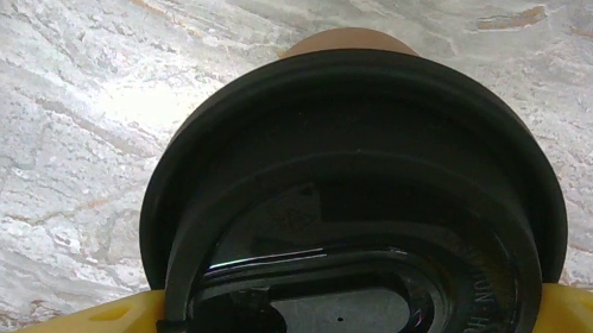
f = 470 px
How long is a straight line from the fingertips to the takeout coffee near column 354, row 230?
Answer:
25 mm
